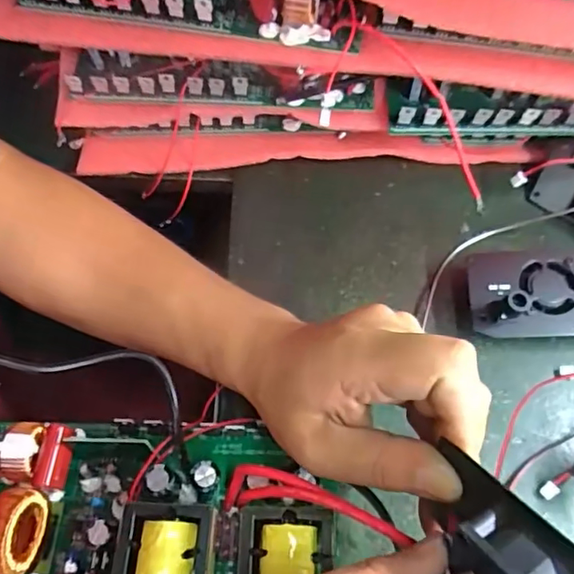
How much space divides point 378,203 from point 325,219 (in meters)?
0.044

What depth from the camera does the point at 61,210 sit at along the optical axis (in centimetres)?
33.5

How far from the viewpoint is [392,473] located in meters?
0.212

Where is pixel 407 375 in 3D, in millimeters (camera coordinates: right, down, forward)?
(44, 32, 195)

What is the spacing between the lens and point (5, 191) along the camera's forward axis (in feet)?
1.090

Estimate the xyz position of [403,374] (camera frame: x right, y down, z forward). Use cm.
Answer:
(4.3, 3.2, 19.5)

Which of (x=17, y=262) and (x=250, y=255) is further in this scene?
(x=250, y=255)

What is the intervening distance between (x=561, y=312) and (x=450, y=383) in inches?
7.37

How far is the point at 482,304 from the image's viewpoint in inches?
13.39

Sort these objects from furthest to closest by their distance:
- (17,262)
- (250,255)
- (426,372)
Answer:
(250,255) > (17,262) > (426,372)

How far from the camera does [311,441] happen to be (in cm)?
23.1

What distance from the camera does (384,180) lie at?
40.6cm

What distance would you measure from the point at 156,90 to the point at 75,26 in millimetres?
62

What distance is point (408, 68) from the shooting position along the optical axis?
0.998ft

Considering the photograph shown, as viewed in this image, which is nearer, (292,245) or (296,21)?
(296,21)

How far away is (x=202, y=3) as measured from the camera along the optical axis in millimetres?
308

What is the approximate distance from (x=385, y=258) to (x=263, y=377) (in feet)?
0.502

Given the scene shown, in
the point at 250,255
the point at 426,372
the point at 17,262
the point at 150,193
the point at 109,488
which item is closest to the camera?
the point at 426,372

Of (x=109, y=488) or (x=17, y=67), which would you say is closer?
(x=109, y=488)

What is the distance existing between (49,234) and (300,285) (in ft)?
0.528

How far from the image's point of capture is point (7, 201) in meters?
0.328

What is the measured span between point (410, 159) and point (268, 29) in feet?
0.494

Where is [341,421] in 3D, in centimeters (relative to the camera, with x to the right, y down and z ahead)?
(2.4, 5.8, 23.0)
